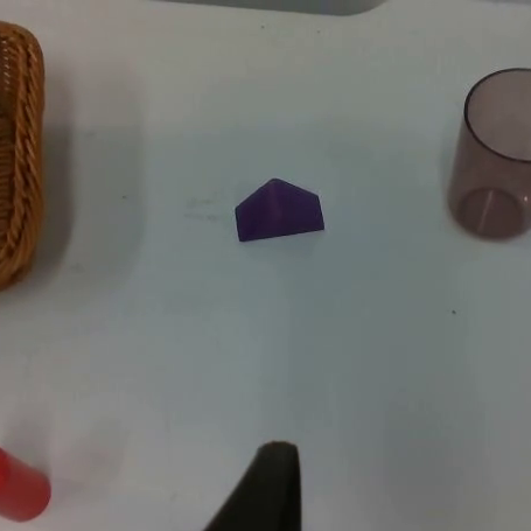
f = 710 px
> is the block near (278, 211) thinner than 2 centimetres across
Return a boolean.
false
> the depth at the block near (278, 211) in centimeters? Reply in plain English.
Close to 46.0 centimetres.
> How far does the block near (278, 211) extend at its longest in centimeters? Reply in plain English.
My estimate is 5.9 centimetres.
